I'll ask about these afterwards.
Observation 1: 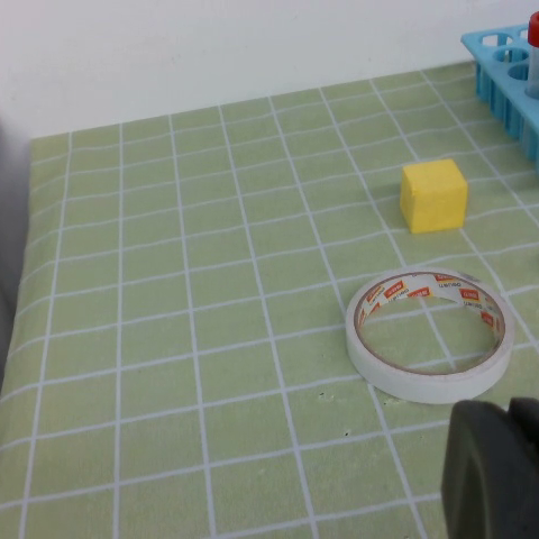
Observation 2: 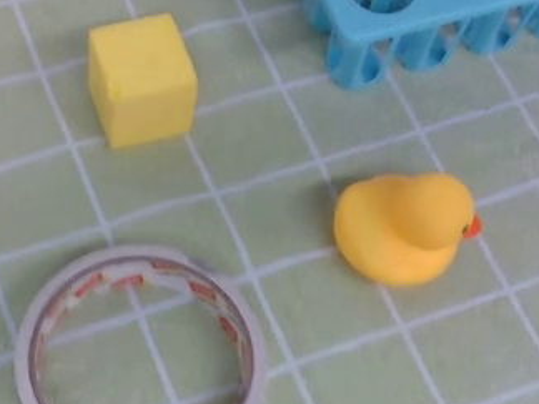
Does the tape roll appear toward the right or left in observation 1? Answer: Right.
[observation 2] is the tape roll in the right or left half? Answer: Left.
